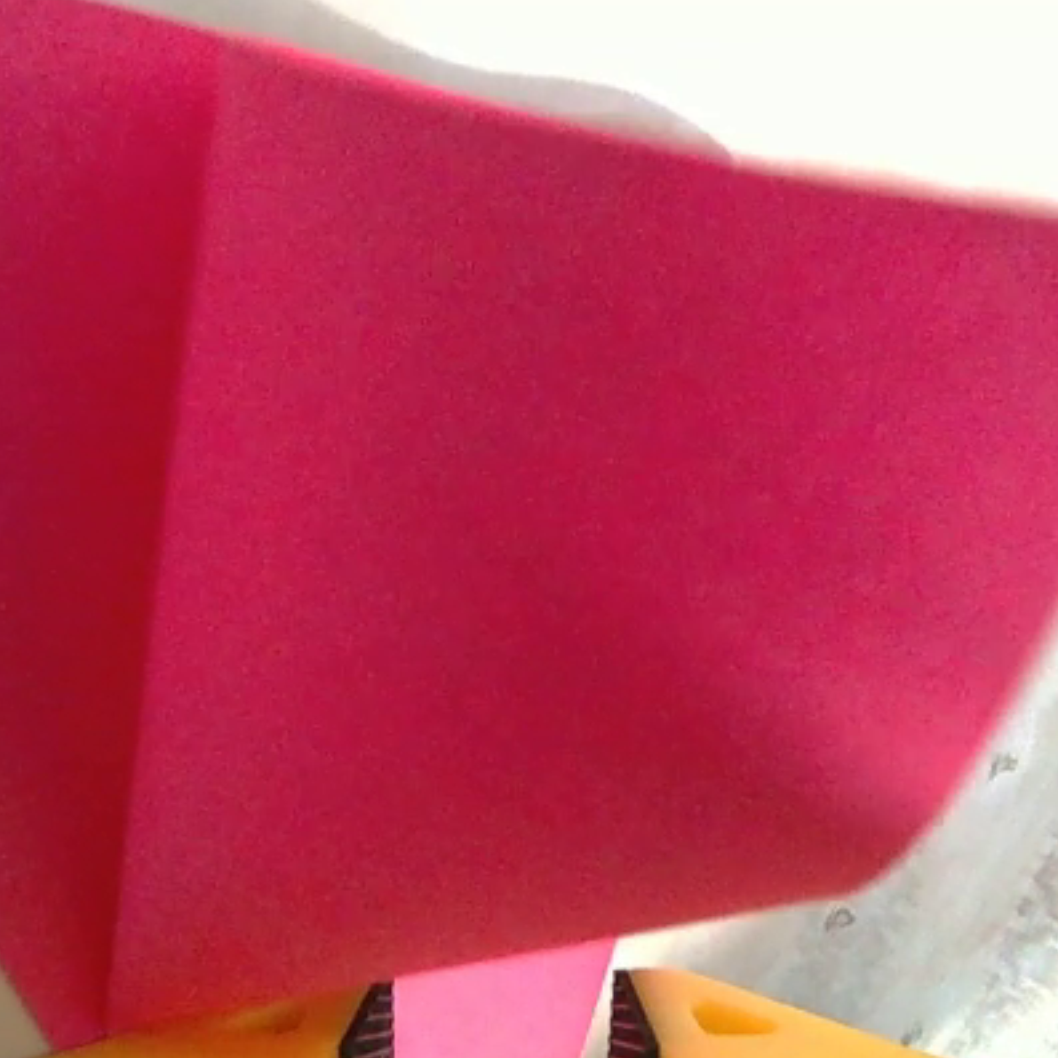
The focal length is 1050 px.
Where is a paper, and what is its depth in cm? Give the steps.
Location: (350, 529)
Endpoints: (258, 998), (446, 100)
Apparent size = √((446 - 258)² + (998 - 100)²) = 917 px
Actual size ≈ 6.5 cm
Depth = focal length · actual size / apparent size = 1050 · 6.5 / 917 = 7.4 cm
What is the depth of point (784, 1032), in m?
0.076
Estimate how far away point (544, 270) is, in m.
0.073
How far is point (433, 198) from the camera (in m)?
0.065
